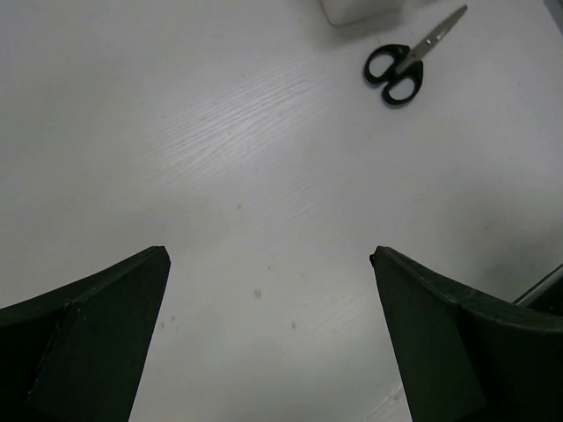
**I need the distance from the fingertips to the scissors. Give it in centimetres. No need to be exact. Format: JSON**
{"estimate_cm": 31}

